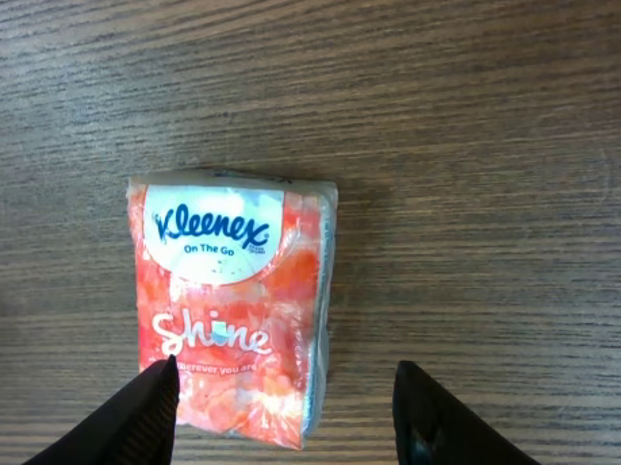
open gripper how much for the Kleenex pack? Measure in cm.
About 5.2 cm.

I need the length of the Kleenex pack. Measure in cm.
About 7.5 cm.

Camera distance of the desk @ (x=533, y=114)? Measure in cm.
About 11.4 cm.

